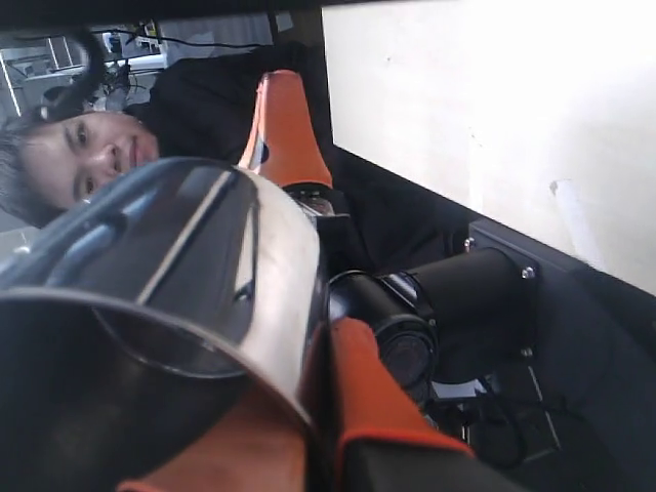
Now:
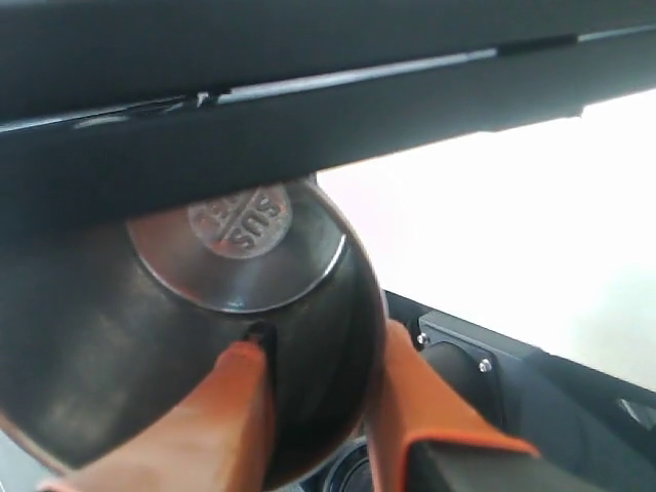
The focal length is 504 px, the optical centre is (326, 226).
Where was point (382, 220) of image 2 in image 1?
[448, 124]
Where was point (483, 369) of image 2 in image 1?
[525, 276]
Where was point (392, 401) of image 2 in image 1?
on the gripper
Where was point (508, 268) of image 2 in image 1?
[572, 182]
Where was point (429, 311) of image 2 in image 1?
[480, 218]
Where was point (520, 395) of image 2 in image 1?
[556, 303]
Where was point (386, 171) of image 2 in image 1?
[462, 72]
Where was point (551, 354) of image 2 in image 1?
[598, 270]
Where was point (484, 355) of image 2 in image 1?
[529, 263]
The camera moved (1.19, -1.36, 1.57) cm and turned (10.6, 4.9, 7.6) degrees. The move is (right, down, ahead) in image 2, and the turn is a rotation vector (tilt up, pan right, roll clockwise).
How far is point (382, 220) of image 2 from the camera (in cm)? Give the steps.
Same point in image 1: (448, 124)
Lens distortion: small
With the camera's turn undone = (448, 124) rotated by (-10.6, -4.9, -7.6) degrees = (393, 207)
Shift in y = 207 − 220 = -13 px
Pixels from centre = 207 − 226 = -19 px
Depth = (focal length × move down − pixels from centre × move ahead) / shift = (504 × (-1.36) − (-19) × 1.57) / (-13) = (-685.44 − (-29.83)) / (-13) = -655.61 / (-13) = 50.4 cm
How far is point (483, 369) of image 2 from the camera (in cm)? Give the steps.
Same point in image 1: (525, 276)
Lens distortion: small
With the camera's turn undone = (525, 276) rotated by (-10.6, -4.9, -7.6) degrees = (493, 345)
Shift in y = 345 − 369 = -24 px
Pixels from centre = 345 − 226 = 119 px
Depth = (focal length × move down − pixels from centre × move ahead) / shift = (504 × (-1.36) − 119 × 1.57) / (-24) = (-685.44 − 186.83) / (-24) = -872.27 / (-24) = 36.3 cm
